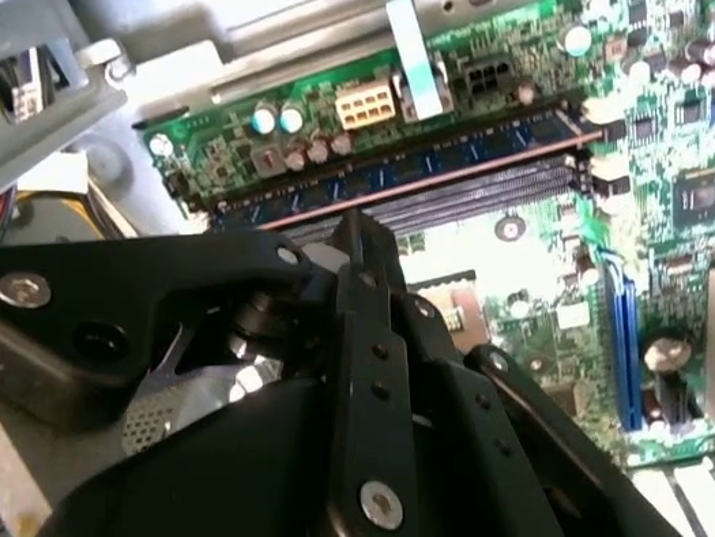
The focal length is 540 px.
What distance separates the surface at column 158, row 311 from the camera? Around 8.1 centimetres.
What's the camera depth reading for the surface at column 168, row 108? Around 20.0 centimetres.
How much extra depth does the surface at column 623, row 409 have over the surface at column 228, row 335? Around 15.1 centimetres, I think.
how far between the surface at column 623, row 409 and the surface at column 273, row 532 Looks like 24.1 centimetres.
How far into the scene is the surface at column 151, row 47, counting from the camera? 19.4 centimetres or so.
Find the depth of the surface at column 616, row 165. Around 18.0 centimetres.
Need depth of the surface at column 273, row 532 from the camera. Roughly 6.2 centimetres.
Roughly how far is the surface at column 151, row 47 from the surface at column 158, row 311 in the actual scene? The distance is about 15.1 centimetres.
